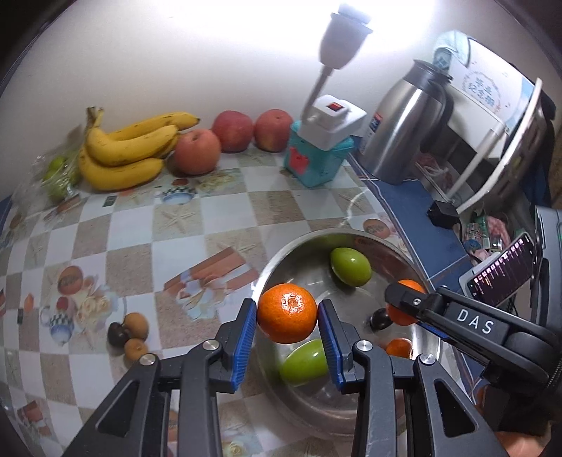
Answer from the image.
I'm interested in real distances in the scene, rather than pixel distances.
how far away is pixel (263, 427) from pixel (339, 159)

roughly 35.7 cm

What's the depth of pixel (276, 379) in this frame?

roughly 16.4 cm

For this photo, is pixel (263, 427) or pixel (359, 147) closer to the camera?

pixel (263, 427)

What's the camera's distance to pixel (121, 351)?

roughly 15.3 cm

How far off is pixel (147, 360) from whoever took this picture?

roughly 6.1 cm

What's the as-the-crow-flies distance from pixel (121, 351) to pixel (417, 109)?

roughly 55.2 cm

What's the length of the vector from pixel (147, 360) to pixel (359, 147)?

roughly 49.1 cm

